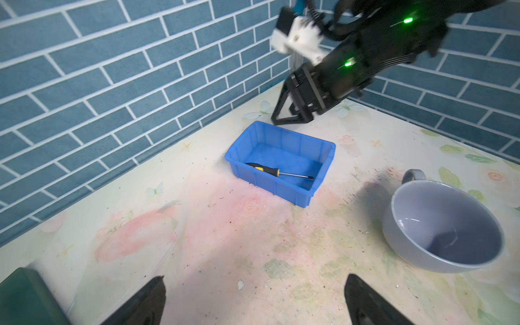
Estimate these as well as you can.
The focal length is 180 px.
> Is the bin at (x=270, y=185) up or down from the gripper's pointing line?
In the gripper's frame, the vertical direction toward the bin at (x=270, y=185) is down.
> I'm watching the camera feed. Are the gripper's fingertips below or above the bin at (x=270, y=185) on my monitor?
The gripper's fingertips appear below the bin at (x=270, y=185) in the image.
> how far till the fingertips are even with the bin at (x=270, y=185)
Roughly 25.6 centimetres ahead of the tips.
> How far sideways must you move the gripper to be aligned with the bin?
3.6 centimetres to the right to line up with the bin.
